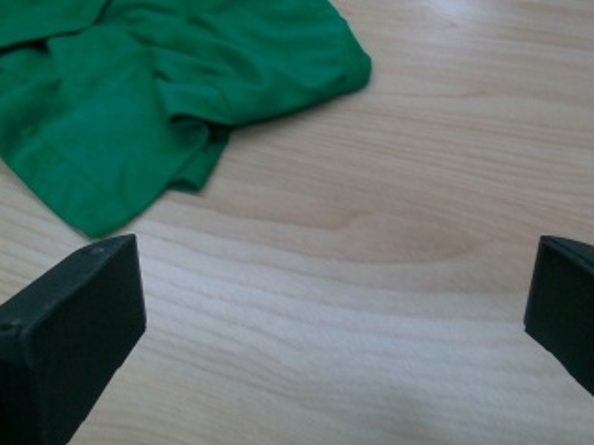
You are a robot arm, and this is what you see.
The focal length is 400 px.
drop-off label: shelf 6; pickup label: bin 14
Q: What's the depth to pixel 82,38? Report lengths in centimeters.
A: 24.9 cm
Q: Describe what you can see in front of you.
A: A crumpled green cloth lies at the upper left of a pale surface with a wood grain. The rest of the surface is bare. Two dark gripper fingers come in from the lower left and the right edge.
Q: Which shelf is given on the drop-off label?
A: Shelf 6
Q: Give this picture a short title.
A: Green Fabric on Pale Wood
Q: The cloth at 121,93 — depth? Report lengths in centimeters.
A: 21.9 cm
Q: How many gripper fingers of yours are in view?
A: Two of your gripper fingers are in view.
